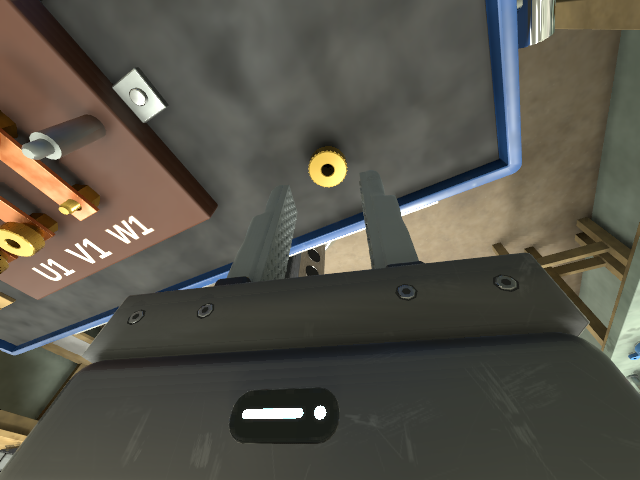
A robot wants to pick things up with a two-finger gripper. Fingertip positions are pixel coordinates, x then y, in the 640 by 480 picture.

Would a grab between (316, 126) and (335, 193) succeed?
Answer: Yes

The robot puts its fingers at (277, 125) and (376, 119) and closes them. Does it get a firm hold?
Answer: No

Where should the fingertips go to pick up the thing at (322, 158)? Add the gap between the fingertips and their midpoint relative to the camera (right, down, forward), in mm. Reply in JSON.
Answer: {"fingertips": [[295, 160], [361, 163]], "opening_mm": 47, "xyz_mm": [6, -56, 184]}

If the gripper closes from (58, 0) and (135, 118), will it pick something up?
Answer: No

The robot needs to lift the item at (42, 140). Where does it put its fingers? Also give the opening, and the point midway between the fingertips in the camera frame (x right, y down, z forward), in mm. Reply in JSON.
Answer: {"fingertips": [[25, 126], [128, 143]], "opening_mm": 56, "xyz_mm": [-139, -60, 148]}

